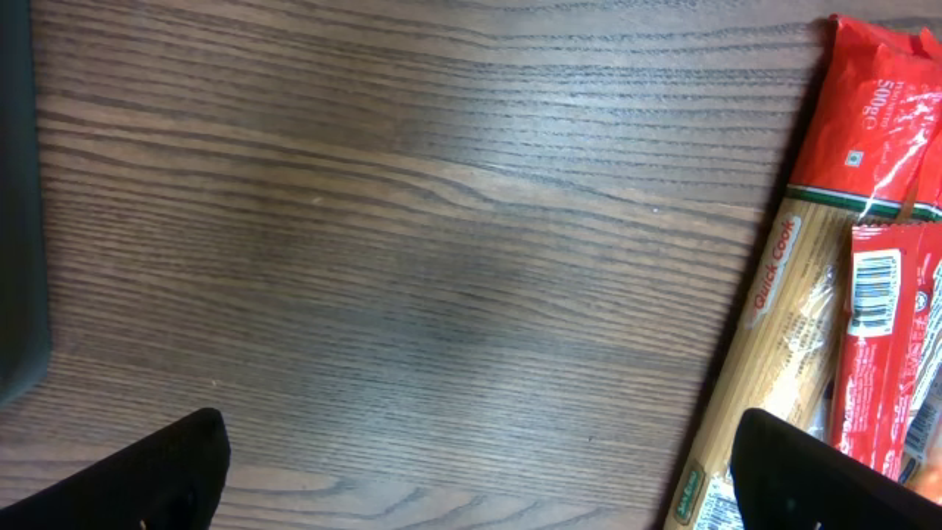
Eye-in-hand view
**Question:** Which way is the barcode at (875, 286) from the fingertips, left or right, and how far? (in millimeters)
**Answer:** right: 148 mm

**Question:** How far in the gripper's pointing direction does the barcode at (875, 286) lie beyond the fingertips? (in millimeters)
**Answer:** 82 mm

